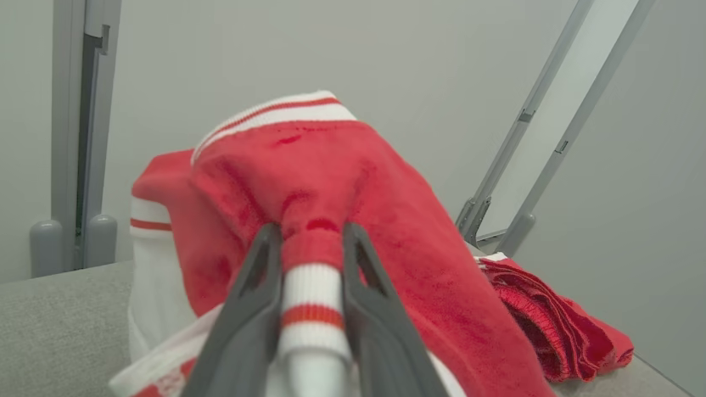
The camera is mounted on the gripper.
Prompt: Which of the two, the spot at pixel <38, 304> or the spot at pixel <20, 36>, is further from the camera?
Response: the spot at pixel <20, 36>

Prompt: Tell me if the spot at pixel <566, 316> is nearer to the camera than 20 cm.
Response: no

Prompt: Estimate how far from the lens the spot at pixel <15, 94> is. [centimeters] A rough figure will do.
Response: 43 cm

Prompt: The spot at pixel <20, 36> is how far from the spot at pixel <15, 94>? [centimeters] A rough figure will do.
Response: 6 cm

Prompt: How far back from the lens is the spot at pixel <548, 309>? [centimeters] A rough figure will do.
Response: 40 cm

